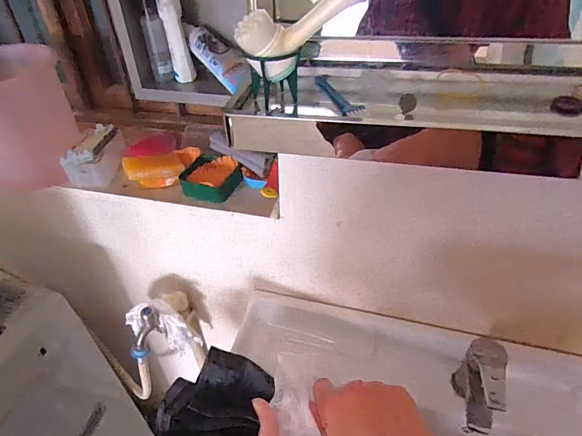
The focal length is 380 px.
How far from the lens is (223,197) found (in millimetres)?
590

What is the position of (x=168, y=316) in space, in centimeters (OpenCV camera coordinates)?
(-22.5, 18.1, 67.1)

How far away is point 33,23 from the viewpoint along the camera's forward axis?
2.029ft

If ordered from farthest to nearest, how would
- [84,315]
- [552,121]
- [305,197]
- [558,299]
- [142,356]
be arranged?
[84,315] → [142,356] → [558,299] → [305,197] → [552,121]

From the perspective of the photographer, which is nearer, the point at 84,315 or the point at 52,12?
the point at 52,12

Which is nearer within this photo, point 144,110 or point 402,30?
point 144,110

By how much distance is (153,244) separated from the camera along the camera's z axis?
67.7cm

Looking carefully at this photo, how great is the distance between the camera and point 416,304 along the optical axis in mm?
637

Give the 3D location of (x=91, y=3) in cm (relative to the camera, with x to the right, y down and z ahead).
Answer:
(-31.2, -33.2, 60.1)

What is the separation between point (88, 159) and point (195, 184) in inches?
6.75

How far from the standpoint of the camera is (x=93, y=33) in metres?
0.62

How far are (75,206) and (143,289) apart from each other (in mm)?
217

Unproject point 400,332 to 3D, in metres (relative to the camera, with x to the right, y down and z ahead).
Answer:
(0.182, 0.195, 0.649)

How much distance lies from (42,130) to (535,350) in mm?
852

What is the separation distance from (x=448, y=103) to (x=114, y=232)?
1.847 ft

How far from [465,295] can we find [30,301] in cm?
68.5

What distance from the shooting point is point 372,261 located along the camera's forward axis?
1.997 ft

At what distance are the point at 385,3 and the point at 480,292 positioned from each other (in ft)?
1.92

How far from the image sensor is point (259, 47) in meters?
0.34

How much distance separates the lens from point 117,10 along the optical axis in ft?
1.62

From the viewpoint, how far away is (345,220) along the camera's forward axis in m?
0.55

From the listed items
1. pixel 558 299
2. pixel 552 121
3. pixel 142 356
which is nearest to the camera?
pixel 552 121

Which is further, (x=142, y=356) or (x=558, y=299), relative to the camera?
(x=142, y=356)
